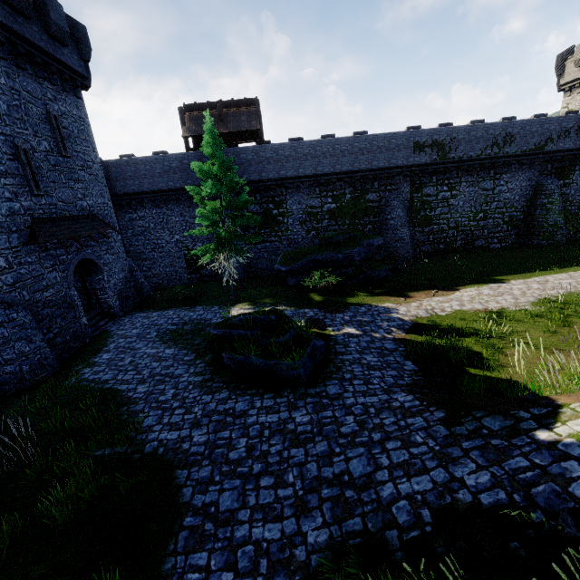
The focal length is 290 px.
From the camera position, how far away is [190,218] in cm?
2456

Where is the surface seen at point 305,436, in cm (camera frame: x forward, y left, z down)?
(715, -39, 361)

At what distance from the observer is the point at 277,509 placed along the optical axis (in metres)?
5.71

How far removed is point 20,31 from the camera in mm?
13023

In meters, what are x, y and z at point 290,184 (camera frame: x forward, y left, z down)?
(24.16, -0.04, -8.79)

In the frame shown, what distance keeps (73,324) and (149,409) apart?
868 centimetres

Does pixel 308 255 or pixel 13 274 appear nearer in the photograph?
pixel 13 274

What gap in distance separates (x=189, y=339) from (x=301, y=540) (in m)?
10.8

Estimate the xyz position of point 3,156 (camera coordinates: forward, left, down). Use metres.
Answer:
(12.05, 11.92, -5.56)

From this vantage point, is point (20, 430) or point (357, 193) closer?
point (20, 430)

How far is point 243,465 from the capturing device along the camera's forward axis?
6.77 meters

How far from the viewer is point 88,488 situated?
6324mm

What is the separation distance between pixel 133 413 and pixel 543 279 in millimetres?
21743

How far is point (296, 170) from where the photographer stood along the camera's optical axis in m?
23.4

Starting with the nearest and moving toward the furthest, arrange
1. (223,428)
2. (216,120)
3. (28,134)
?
(223,428), (28,134), (216,120)

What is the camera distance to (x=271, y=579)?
4.73m

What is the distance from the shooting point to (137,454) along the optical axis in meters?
7.49

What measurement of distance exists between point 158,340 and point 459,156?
26.2 metres

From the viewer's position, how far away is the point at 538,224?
2512 cm

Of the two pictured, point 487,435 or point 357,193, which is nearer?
point 487,435

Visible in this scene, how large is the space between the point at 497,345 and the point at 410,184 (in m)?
18.0

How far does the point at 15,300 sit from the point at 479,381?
17.5m

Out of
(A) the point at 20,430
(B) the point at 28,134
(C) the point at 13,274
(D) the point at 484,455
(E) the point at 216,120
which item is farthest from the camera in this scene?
(E) the point at 216,120
